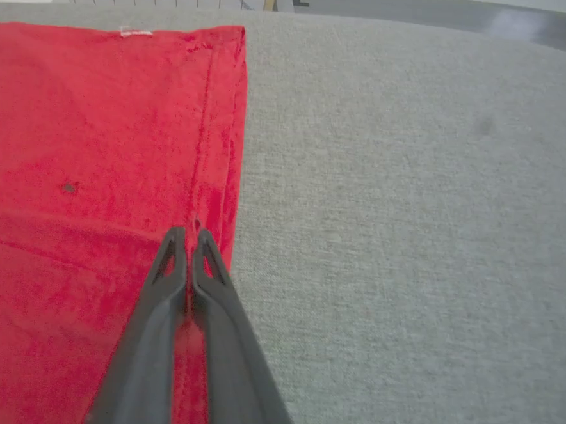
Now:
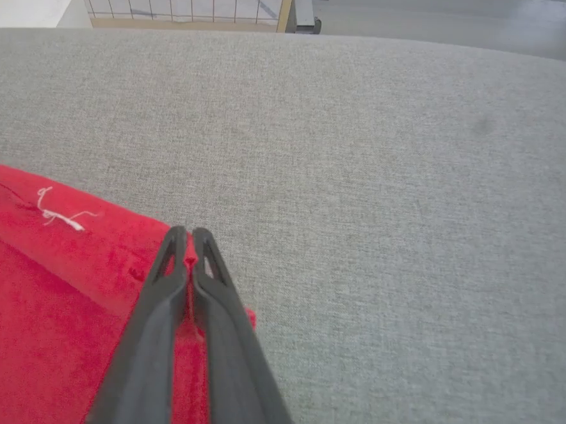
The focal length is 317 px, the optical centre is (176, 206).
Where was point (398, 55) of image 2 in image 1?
[380, 29]
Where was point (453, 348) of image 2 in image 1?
[450, 298]
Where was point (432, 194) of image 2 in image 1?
[420, 151]
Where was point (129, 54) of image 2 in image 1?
[110, 22]
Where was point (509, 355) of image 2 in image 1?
[508, 305]
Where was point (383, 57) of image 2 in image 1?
[365, 30]
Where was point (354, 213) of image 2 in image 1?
[342, 167]
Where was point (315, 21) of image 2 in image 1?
hidden
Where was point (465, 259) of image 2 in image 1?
[457, 211]
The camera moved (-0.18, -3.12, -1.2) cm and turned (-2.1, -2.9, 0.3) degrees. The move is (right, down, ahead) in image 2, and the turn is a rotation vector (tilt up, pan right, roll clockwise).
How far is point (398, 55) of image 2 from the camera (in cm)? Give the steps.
In image 1: (380, 29)
Lens distortion: small
Corrected for the turn = (380, 29) rotated by (2.1, 2.9, -0.3) degrees = (407, 6)
Parallax in y = 6 − 55 = -49 px
Pixels from centre = 6 − 206 = -200 px
Depth = (focal length × move down − pixels from centre × move ahead) ÷ parallax = (317 × (-3.12) − (-200) × (-1.2)) ÷ (-49) = (-989.04 − 240) ÷ (-49) = -1229.04 ÷ (-49) = 25.1 cm
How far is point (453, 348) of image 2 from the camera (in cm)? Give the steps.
In image 1: (450, 298)
Lens distortion: too large to triangulate
Depth ≈ 14.1 cm
